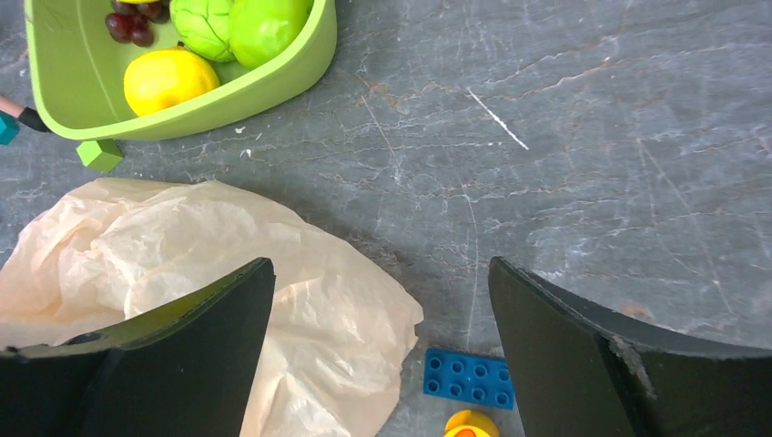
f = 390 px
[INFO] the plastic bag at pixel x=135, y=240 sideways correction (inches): left 6.1
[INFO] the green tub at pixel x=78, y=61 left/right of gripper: left
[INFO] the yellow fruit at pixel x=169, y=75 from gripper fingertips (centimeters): 27.7
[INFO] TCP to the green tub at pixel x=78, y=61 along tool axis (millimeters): 267
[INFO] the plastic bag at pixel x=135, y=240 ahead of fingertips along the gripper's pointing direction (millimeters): 63
